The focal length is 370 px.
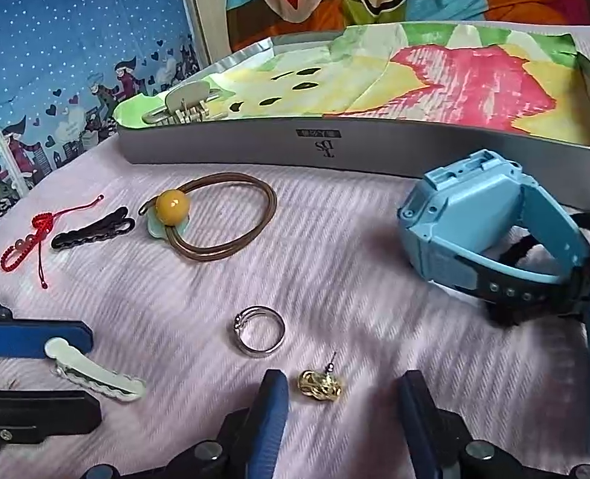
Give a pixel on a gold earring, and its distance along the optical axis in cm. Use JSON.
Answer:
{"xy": [320, 386], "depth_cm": 11.3}

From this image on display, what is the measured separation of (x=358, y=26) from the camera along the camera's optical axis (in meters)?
0.352

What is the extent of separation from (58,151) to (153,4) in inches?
20.68

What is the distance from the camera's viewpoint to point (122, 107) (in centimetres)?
26.4

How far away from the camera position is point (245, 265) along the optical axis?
0.522 ft

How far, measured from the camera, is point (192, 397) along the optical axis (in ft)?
0.391

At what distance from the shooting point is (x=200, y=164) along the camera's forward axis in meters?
0.228

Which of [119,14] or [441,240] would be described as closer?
[441,240]

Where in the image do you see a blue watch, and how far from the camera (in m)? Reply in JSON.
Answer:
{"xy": [494, 241], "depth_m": 0.131}

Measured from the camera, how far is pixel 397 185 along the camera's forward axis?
0.166m

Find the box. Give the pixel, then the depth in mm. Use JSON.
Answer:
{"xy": [349, 148], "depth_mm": 174}

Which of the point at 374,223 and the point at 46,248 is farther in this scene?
the point at 46,248

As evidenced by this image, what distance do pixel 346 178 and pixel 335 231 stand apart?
3.4 cm

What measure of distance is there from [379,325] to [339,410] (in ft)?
0.108

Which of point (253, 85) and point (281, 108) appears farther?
point (253, 85)

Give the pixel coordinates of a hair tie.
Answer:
(217,223)

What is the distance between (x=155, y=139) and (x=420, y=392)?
0.221 meters

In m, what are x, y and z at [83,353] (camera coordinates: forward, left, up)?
(0.136, 0.093, -0.045)

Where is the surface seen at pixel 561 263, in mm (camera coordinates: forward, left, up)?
(107, -93, -6)

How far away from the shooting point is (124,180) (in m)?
0.248

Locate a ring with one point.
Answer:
(260, 330)

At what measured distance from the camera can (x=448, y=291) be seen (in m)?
0.122
